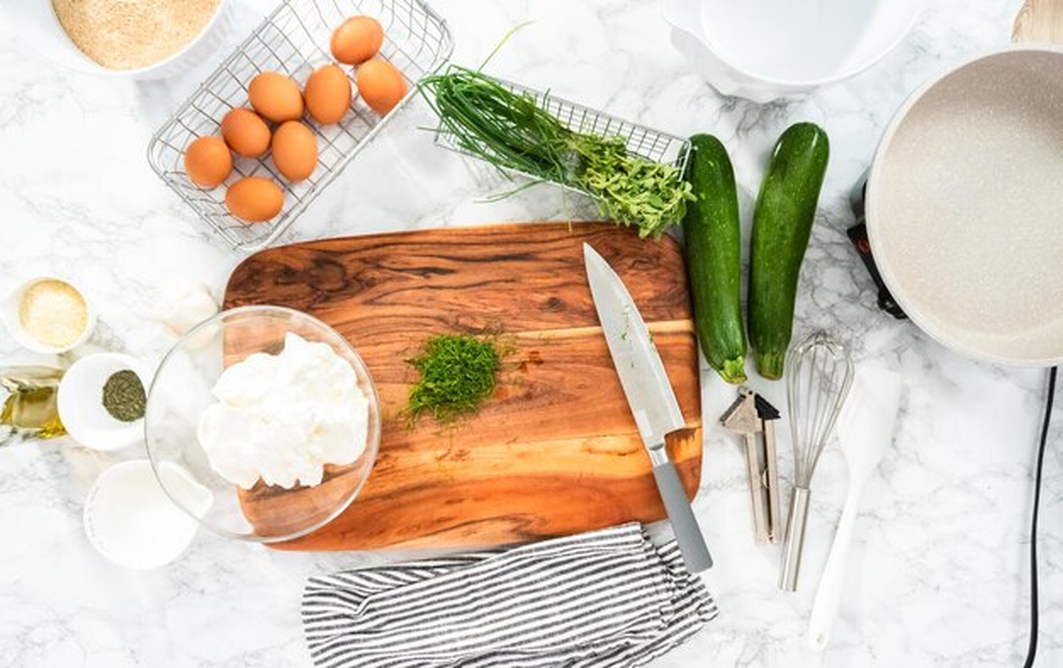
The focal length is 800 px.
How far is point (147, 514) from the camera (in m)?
1.105
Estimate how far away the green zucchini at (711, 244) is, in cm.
103.4
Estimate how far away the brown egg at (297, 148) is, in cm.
101.2
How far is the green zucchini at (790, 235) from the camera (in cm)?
104.6
